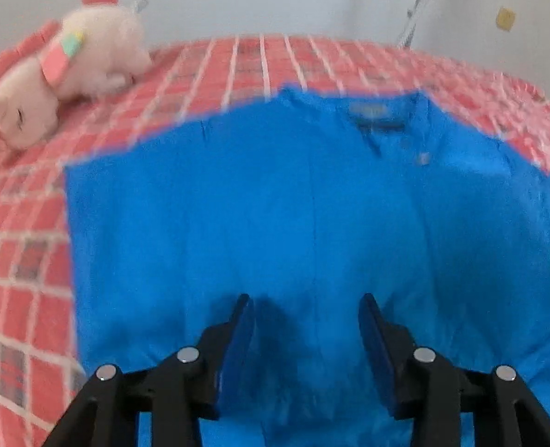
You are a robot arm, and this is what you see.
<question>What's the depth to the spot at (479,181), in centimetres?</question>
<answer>21.2</answer>
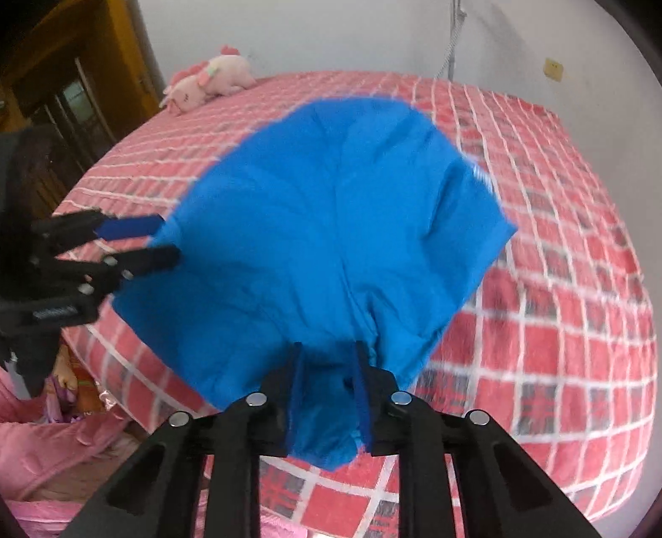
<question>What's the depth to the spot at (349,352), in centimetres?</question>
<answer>11.5</answer>
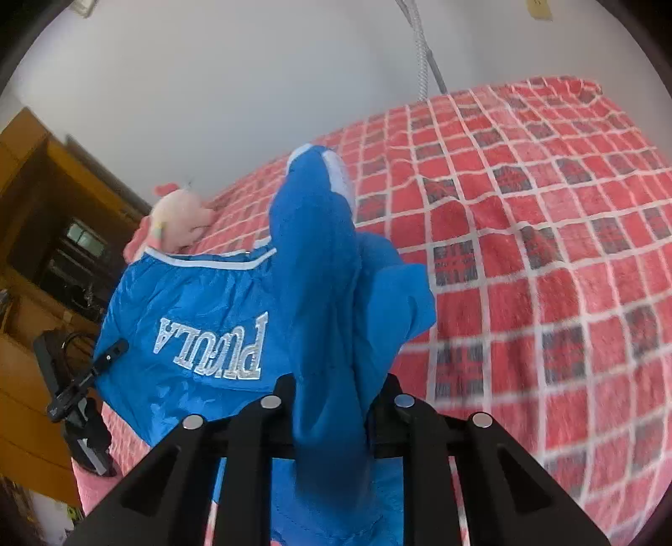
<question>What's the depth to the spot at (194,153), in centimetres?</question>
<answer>103.1</answer>
